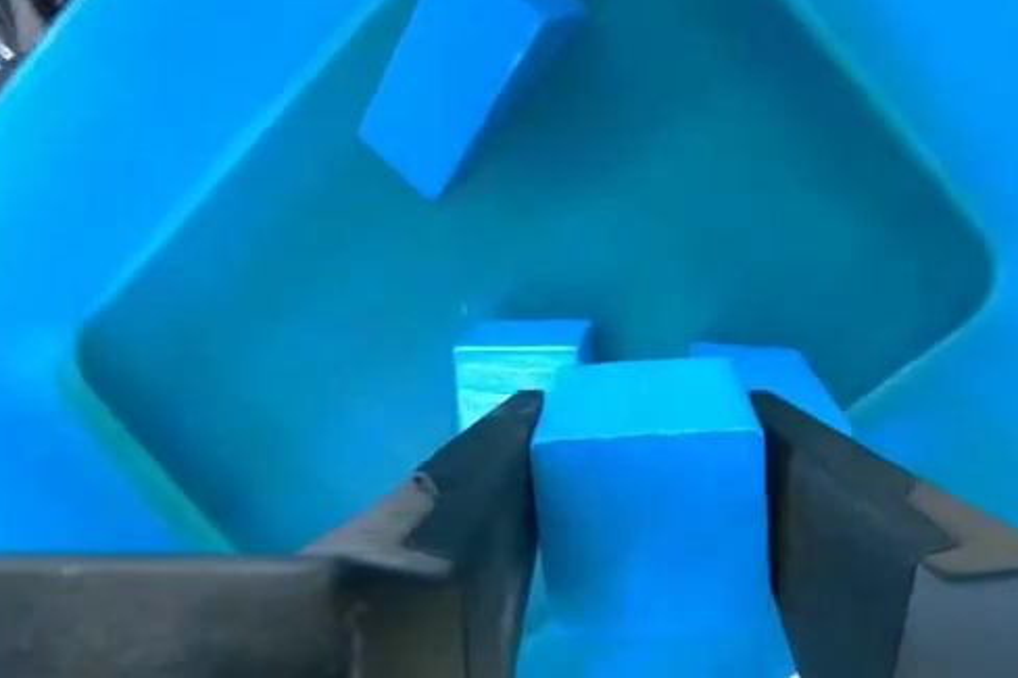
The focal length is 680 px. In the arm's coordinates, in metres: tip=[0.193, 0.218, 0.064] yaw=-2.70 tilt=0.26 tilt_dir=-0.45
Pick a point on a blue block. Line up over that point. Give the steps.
Blue block: at (645, 491)
Spot straight below the gripper: (651, 426)
Error right in the picture ~ 0.001 m
Error up in the picture ~ 0.000 m
Picture right, in the arm's axes = (cos(yaw), sin(yaw)) = (cos(-2.70), sin(-2.70)) = (-0.904, -0.427)
Picture up, in the arm's axes = (-sin(yaw), cos(yaw)) = (0.427, -0.904)
Move = error right * picture right + error up * picture up = 0.001 * (-0.904, -0.427) + 0.000 * (0.427, -0.904) = (-0.001, 0.000) m
New position = tip + move = (0.193, 0.218) + (-0.001, 0.000) = (0.192, 0.218) m
Distance to move = sqrt((-0.001)**2 + 0.000**2) = 0.001 m
Lined up before the move (within 0.02 m)? 0.001 < 0.02, so yes
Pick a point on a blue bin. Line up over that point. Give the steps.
Blue bin: at (918, 199)
Spot straight below the gripper: (651, 426)
Error right in the picture ~ 0.062 m
Error up in the picture ~ 0.037 m
Picture right, in the arm's axes = (cos(yaw), sin(yaw)) = (cos(-2.70), sin(-2.70)) = (-0.904, -0.427)
Picture up, in the arm's axes = (-sin(yaw), cos(yaw)) = (0.427, -0.904)
Move = error right * picture right + error up * picture up = 0.062 * (-0.904, -0.427) + 0.037 * (0.427, -0.904) = (-0.040, -0.060) m
New position = tip + move = (0.193, 0.218) + (-0.040, -0.060) = (0.153, 0.158) m
Distance to move = sqrt((-0.040)**2 + (-0.060)**2) = 0.072 m
Lined up before the move (within 0.02 m)? 0.072 >= 0.02, so no
